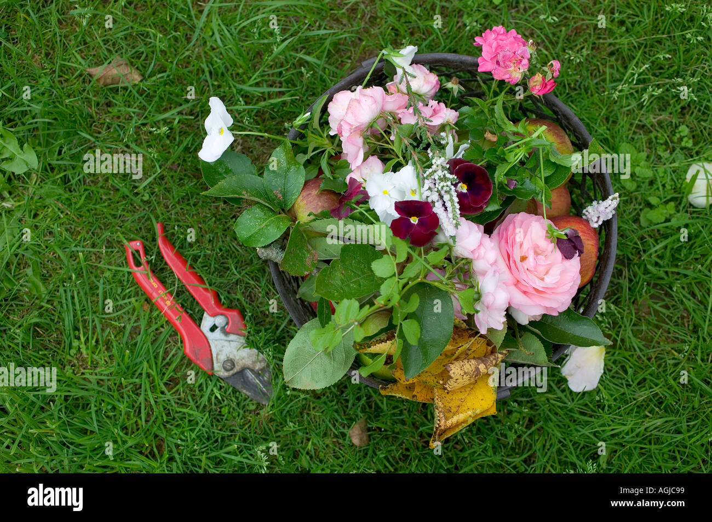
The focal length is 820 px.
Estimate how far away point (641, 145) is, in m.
0.93
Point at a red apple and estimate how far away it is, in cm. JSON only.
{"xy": [587, 243], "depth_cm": 75.9}
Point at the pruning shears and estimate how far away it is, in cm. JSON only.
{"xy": [213, 325], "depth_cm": 89.8}
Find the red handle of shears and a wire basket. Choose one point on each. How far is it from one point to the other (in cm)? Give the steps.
Red handle of shears: at (171, 309), depth ≈ 89.5 cm
Wire basket: at (526, 109), depth ≈ 82.6 cm
Offset in the image plane ≈ 42.3 cm
Depth offset = 89.5 - 82.6 = 6.9 cm
Distance = √(offset in the image plane² + depth offset²) = √(42.3² + 6.9²) = 42.9 cm
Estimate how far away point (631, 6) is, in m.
0.93
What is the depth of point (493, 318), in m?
0.65
